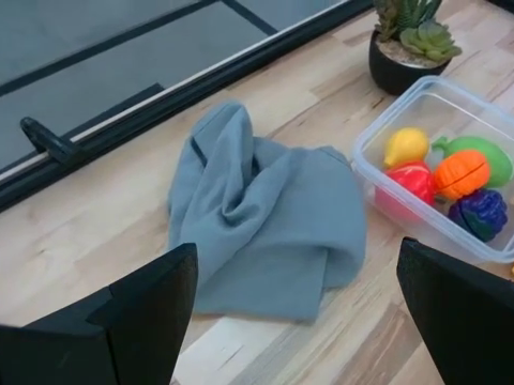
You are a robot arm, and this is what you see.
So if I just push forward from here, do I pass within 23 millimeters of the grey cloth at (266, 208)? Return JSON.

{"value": false}

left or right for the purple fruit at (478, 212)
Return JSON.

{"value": "right"}

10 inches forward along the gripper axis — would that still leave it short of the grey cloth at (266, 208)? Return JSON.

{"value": false}

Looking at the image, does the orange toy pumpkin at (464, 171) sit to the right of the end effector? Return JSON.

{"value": true}

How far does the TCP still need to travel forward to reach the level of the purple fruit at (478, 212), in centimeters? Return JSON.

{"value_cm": 20.1}

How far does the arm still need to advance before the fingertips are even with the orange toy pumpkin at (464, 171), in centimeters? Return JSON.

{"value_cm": 22.1}

